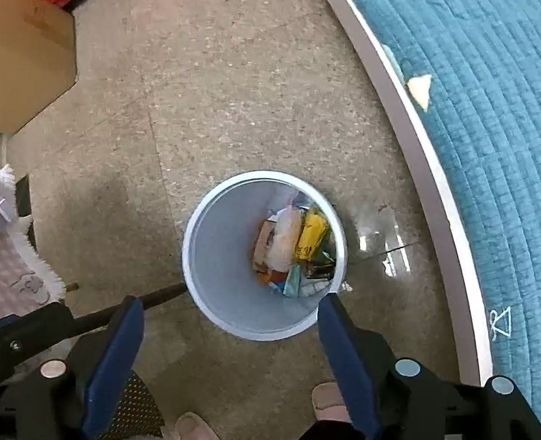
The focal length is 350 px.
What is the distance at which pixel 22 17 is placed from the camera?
755 mm

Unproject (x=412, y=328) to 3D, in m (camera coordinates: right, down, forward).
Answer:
(0.300, 0.224, 0.658)

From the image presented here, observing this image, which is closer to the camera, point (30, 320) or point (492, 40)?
point (30, 320)

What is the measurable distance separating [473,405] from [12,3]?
1295mm

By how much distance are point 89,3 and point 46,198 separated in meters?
0.78

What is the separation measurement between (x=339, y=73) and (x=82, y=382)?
78.6cm

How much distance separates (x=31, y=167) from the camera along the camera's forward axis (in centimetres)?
104.0

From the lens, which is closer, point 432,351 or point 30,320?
point 30,320

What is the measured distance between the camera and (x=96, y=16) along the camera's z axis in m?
0.99

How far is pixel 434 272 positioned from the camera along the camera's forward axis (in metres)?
0.65

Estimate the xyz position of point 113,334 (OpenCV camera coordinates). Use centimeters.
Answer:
(-4.4, 3.3, 8.7)

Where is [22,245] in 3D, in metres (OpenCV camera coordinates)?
(-0.399, 0.044, 0.457)

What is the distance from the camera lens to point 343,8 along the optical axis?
384 mm

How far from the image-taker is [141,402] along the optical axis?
0.56 metres

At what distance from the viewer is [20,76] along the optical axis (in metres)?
0.83

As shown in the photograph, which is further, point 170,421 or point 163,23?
point 163,23

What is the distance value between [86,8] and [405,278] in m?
1.39

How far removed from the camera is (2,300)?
0.32 metres

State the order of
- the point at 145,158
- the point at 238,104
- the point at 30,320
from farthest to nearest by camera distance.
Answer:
the point at 145,158 > the point at 238,104 > the point at 30,320

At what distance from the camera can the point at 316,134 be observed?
74.4cm

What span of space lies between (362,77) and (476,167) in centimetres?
52.8

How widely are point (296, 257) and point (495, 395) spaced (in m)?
0.61

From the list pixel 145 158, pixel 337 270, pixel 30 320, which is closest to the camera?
pixel 30 320
